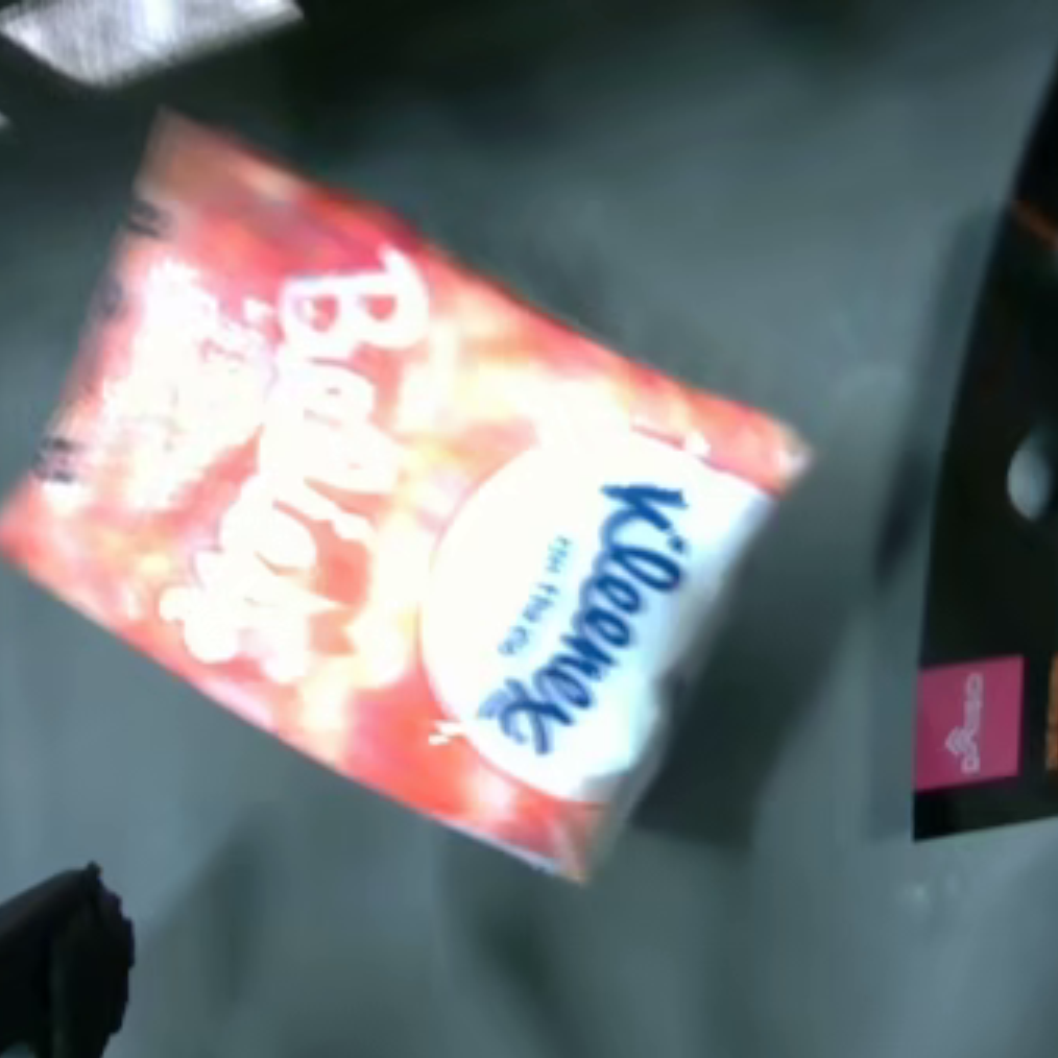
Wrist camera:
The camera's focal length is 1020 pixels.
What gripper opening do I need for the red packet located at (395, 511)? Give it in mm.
87 millimetres
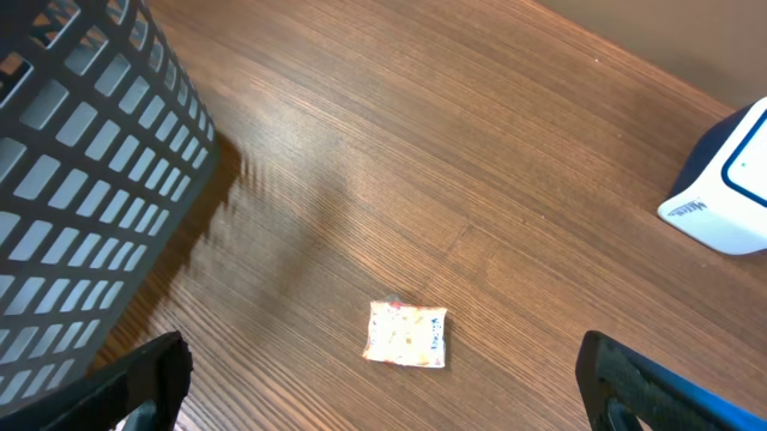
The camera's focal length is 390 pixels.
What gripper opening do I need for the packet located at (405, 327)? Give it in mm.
66 millimetres
